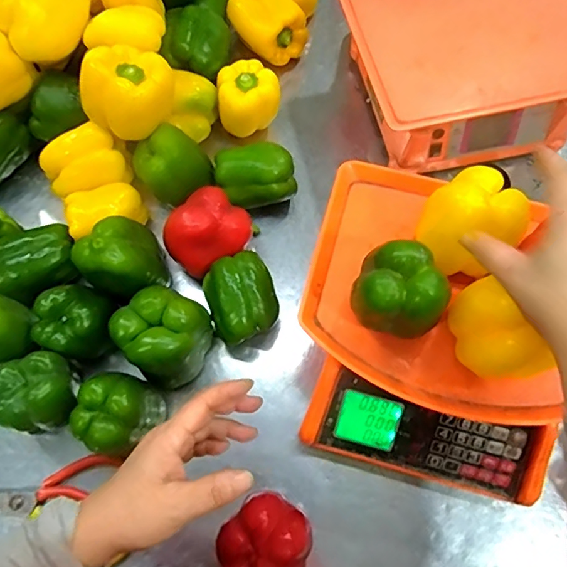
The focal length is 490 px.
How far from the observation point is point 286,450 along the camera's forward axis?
1.755 feet

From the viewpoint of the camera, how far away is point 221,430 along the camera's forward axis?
427mm

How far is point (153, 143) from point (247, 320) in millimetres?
227

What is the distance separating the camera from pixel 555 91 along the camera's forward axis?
0.54 metres

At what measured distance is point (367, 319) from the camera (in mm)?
408

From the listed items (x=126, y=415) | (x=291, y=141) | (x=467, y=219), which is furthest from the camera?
(x=291, y=141)

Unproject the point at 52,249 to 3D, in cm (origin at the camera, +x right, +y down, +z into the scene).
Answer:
(-25.7, -3.8, 55.2)

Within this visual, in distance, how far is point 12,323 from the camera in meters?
0.51

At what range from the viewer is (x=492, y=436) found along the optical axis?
18.25 inches

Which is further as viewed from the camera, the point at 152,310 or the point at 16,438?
the point at 16,438

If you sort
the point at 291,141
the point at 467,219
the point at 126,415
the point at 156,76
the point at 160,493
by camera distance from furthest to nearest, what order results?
the point at 291,141 → the point at 156,76 → the point at 126,415 → the point at 467,219 → the point at 160,493

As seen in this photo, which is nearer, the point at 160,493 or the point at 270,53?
the point at 160,493

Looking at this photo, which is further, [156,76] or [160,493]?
[156,76]

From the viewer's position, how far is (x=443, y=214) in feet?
1.34

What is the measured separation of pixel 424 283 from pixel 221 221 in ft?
0.81

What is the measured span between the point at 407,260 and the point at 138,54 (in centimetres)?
38.4

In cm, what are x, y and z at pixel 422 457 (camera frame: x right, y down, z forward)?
(13.6, 16.9, 48.5)

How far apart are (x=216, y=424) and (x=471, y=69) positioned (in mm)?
478

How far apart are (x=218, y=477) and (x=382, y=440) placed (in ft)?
0.64

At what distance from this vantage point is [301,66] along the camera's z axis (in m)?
0.71

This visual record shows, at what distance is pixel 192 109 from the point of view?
60.1cm

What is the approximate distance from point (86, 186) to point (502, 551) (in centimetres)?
59.7

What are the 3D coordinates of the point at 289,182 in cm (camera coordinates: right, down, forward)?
(0.8, -12.4, 58.9)
